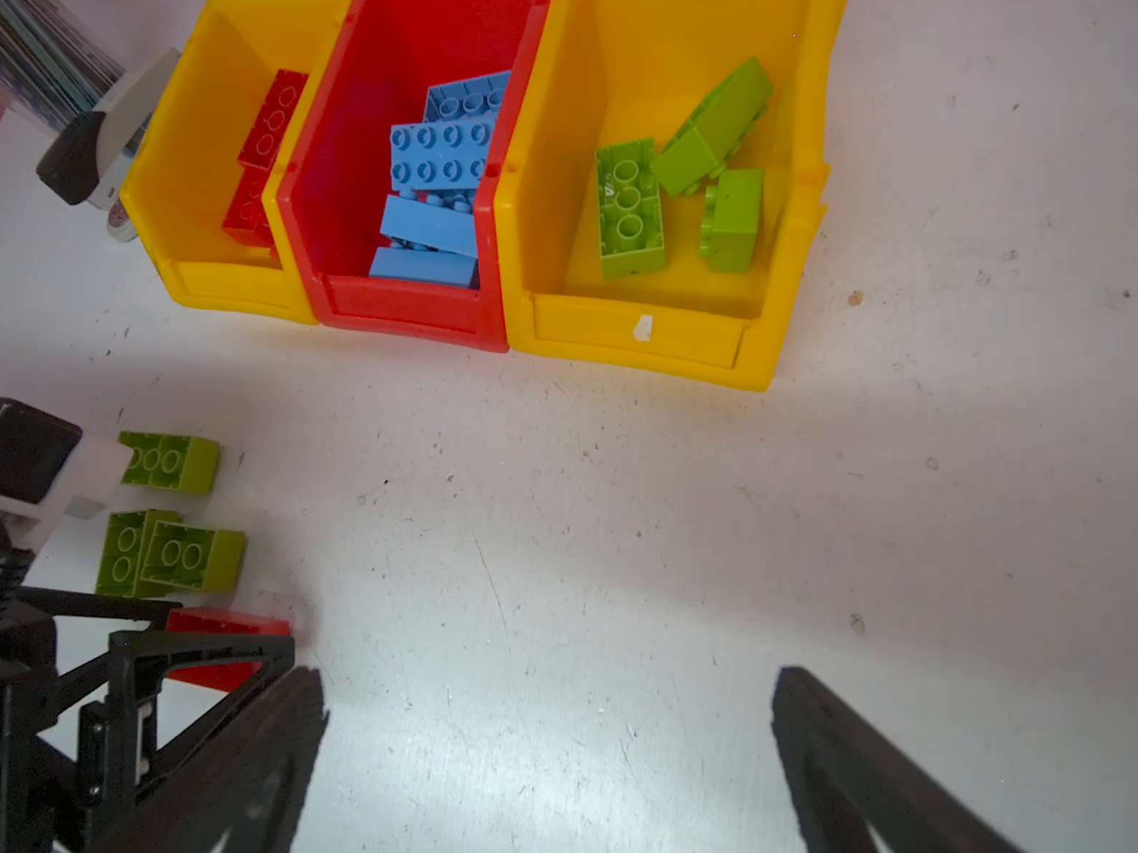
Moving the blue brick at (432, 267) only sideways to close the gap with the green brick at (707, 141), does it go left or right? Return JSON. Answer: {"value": "right"}
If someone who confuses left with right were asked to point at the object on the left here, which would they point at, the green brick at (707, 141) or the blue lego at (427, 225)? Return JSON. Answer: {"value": "the green brick"}
